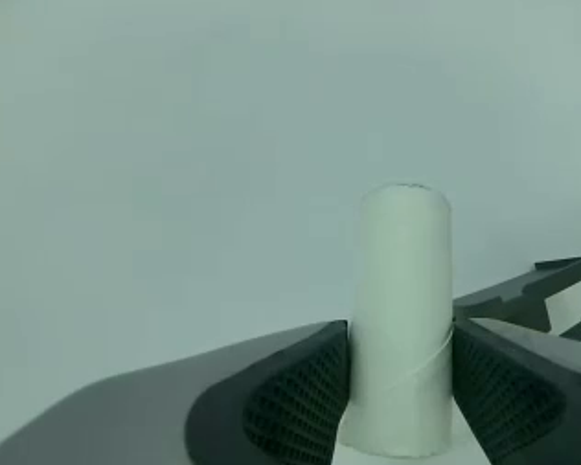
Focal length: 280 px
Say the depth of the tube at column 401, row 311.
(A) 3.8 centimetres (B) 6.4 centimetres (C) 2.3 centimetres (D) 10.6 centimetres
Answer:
D
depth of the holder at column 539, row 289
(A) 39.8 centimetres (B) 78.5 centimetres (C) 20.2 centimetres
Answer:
C
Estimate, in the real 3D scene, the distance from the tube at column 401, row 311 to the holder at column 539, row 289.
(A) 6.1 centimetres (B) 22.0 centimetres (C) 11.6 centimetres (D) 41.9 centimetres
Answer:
B
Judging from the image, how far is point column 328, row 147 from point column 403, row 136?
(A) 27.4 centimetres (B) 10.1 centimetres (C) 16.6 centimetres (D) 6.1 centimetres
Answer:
B
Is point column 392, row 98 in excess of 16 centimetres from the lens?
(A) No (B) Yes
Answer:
B
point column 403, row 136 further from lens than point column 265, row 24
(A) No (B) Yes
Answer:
A
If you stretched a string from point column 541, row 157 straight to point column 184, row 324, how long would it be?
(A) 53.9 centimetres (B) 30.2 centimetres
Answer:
A
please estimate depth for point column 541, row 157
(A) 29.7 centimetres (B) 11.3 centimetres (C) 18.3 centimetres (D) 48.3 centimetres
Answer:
A
